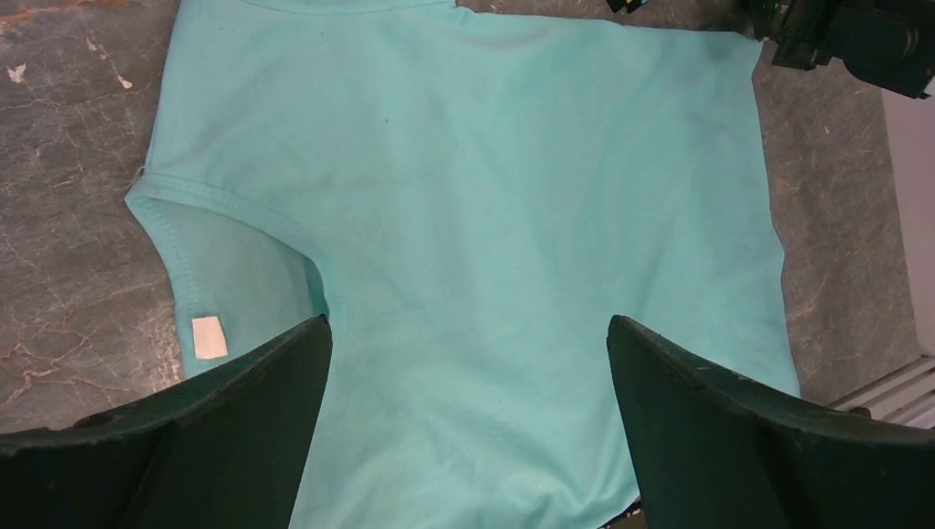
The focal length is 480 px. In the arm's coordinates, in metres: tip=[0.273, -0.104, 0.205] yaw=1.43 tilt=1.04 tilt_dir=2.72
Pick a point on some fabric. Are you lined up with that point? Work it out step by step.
Fabric: pixel (449, 175)
Going straight down, the gripper lands at: (353, 317)
Gap right in the picture ≈ 0.070 m
Gap up in the picture ≈ 0.106 m
Picture right, in the arm's axes = (cos(yaw), sin(yaw)) = (cos(1.43), sin(1.43)) = (0.140, 0.990)
Picture up, in the arm's axes = (-sin(yaw), cos(yaw)) = (-0.990, 0.140)
Move = gap right * picture right + gap up * picture up = 0.070 * (0.140, 0.990) + 0.106 * (-0.990, 0.140) = (-0.095, 0.084) m
New position = tip + move = (0.273, -0.104) + (-0.095, 0.084) = (0.178, -0.020) m
Distance to move = sqrt((-0.095)^2 + 0.084^2) = 0.127 m
Lined up (within 0.02 m)? 0.127 >= 0.02, so no
